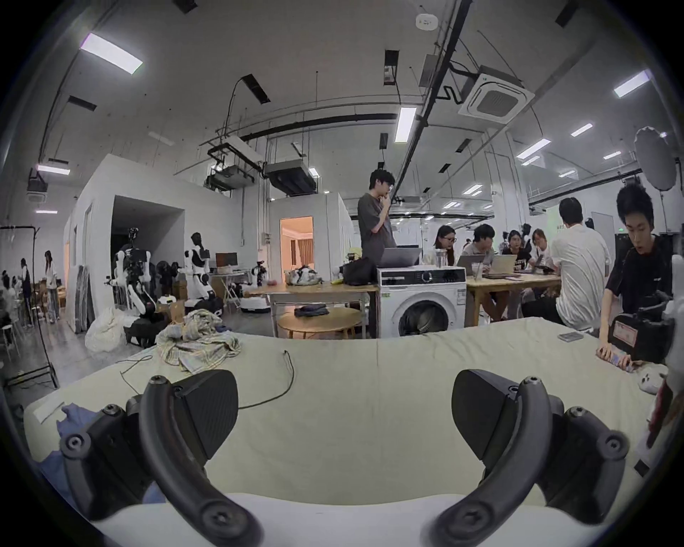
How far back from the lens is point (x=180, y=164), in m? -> About 4.305 metres.
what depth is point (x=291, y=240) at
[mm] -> About 6654 millimetres.
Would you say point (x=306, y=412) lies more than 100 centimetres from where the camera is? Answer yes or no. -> No.
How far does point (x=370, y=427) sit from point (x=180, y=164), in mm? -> About 7414 millimetres.
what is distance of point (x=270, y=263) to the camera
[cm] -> About 631.0 centimetres.
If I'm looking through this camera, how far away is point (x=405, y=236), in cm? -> About 769.0 centimetres.
